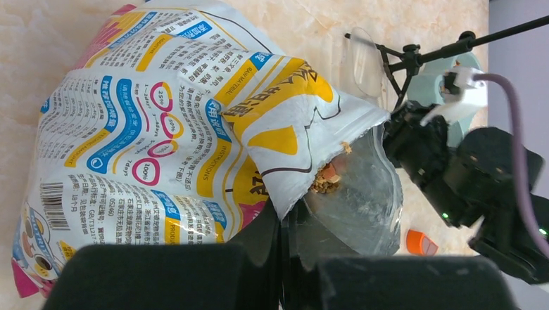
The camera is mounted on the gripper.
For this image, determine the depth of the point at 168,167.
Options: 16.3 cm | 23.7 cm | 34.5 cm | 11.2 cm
16.3 cm
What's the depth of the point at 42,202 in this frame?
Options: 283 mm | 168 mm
168 mm
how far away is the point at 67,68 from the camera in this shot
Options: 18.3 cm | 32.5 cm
32.5 cm
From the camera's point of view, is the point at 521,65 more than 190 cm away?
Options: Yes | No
No
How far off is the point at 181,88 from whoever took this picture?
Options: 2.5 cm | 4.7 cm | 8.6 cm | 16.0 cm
16.0 cm
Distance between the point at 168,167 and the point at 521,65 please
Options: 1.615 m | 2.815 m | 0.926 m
0.926 m
